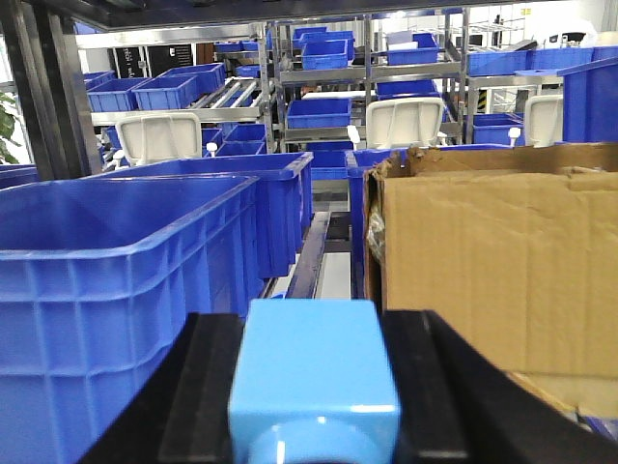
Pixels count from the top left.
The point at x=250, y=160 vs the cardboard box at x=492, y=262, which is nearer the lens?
cardboard box at x=492, y=262

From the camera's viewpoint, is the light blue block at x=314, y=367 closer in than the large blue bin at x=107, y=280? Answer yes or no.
yes

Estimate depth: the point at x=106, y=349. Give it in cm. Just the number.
31.5

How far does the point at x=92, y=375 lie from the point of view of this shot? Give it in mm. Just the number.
321

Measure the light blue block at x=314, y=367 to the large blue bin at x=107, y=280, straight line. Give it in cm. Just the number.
24.5

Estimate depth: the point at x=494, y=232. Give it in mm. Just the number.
368

